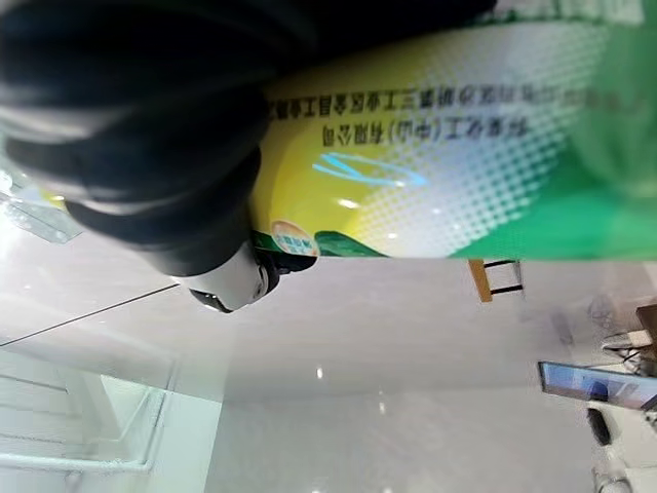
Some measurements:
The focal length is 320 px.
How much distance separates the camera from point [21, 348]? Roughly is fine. 1.10 metres.
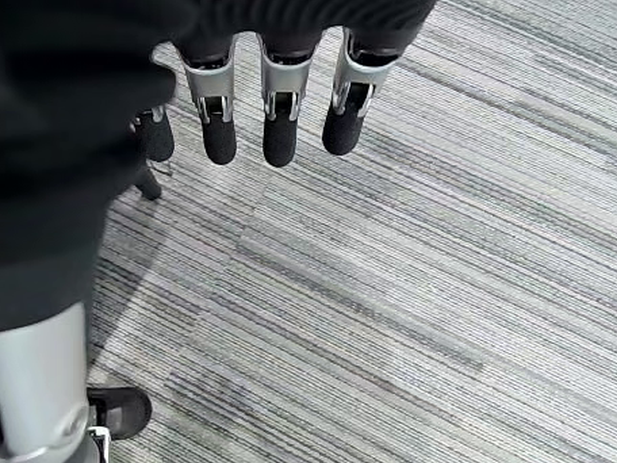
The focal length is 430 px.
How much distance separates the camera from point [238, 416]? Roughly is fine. 0.50 metres.
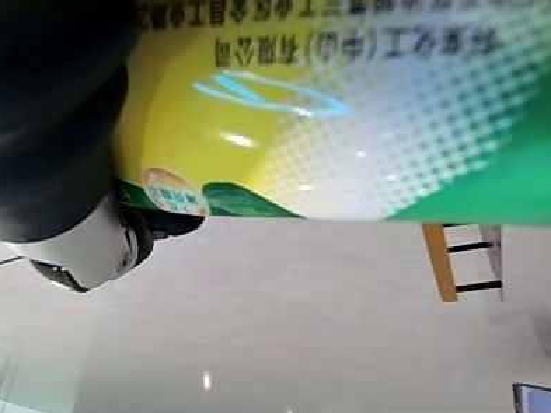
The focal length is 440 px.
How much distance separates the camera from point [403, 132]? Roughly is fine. 0.09 metres.
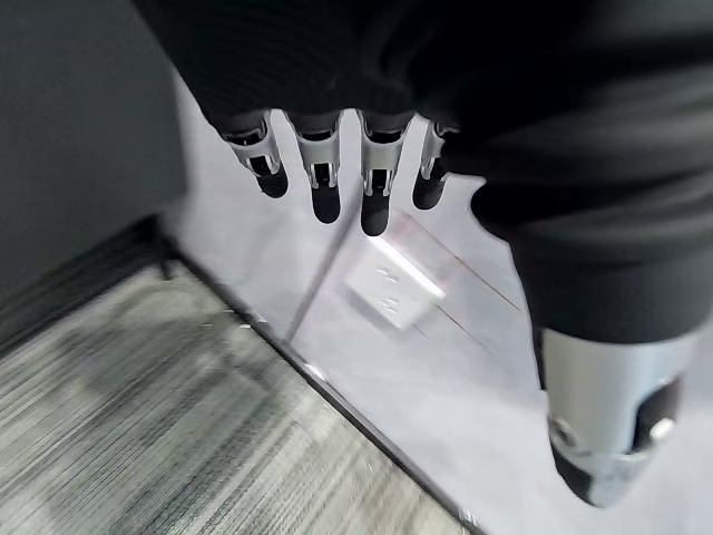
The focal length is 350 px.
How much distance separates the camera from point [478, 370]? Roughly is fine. 0.34 metres.
